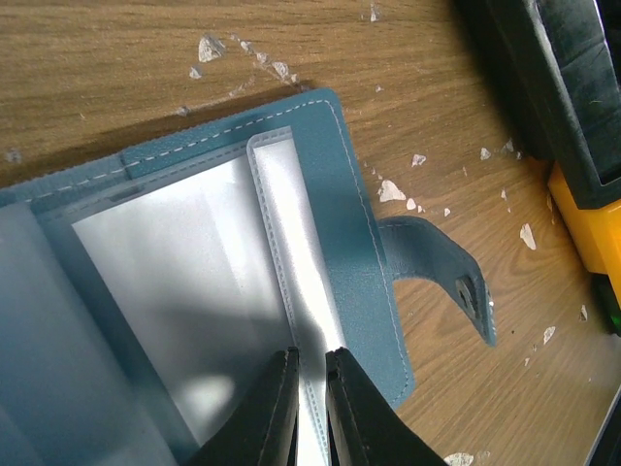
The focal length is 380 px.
Prompt: I want to know how far point x=531, y=54 is from point x=506, y=397. (Unit: meters)
Response: 0.16

Prompt: Please estimate how far point x=602, y=360 lies from point x=603, y=193. (Unit: meters)
Response: 0.22

Prompt: depth of point x=602, y=360
(Unit: meters)
Response: 0.31

Prompt: Depth reading at point x=506, y=397 in meters?
Response: 0.19

Prompt: How far into the scene is point x=481, y=17, counting from the camera in meters?
Response: 0.13

Prompt: At what distance from the camera does point x=157, y=440 appear in meters?
Response: 0.07

Prompt: So which is further, point x=80, y=309 or point x=531, y=54?
Response: point x=531, y=54

